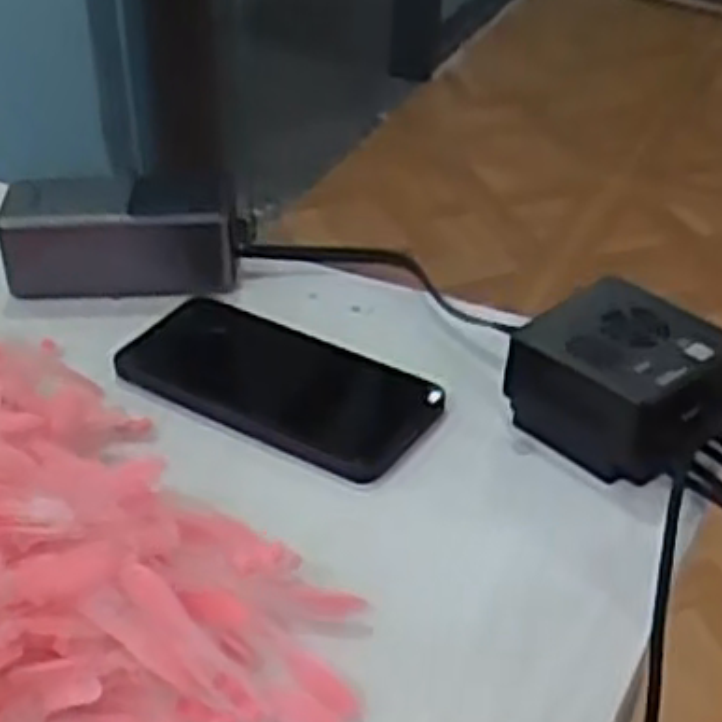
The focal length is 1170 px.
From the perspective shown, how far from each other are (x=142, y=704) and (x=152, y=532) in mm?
73

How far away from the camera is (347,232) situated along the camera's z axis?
2.68 metres

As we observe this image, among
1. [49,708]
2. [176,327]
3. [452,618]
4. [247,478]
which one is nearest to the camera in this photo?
[49,708]

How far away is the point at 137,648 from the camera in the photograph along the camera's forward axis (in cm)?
41.9

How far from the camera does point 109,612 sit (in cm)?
42.2

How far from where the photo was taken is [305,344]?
0.62 meters

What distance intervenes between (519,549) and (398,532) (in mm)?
51

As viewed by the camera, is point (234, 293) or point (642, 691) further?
point (234, 293)

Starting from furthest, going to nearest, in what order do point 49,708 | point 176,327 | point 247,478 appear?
point 176,327 → point 247,478 → point 49,708

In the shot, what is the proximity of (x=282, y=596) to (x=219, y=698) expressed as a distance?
0.05 meters

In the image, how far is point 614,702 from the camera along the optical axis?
0.43 metres

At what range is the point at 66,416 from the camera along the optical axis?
530 mm

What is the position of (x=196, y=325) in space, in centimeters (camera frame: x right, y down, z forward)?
(-8.9, -1.9, 63.1)

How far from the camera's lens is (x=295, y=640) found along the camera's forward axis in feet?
1.47

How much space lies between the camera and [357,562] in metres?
0.48

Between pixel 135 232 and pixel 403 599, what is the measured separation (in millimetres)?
274

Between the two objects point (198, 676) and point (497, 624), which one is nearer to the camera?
point (198, 676)

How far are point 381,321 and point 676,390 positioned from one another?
17.5 cm

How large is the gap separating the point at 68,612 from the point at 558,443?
0.796 feet

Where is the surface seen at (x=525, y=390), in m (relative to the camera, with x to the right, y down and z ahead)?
(0.075, 0.015, 0.553)

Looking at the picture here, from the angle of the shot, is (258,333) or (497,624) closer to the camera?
(497,624)

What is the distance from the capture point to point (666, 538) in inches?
19.58

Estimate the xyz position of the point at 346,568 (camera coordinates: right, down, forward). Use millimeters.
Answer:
(-6, 86, 481)
